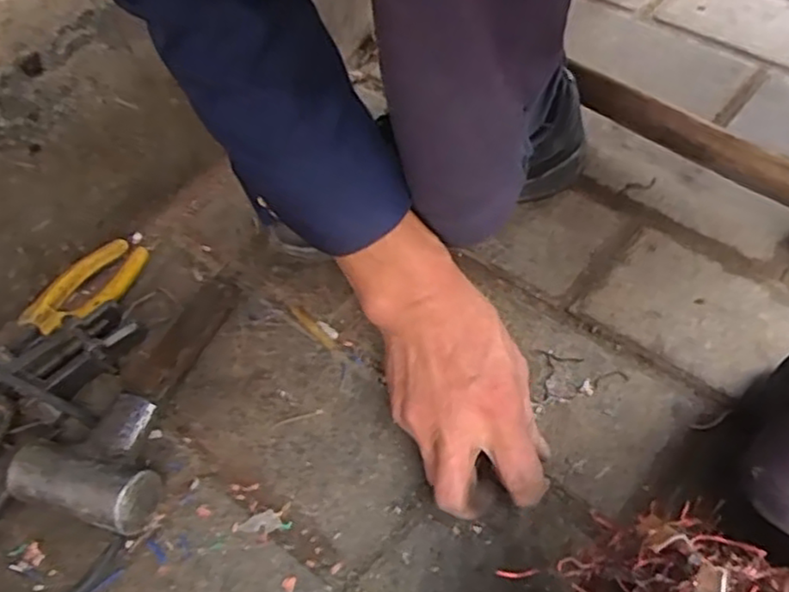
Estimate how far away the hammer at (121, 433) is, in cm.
47.6
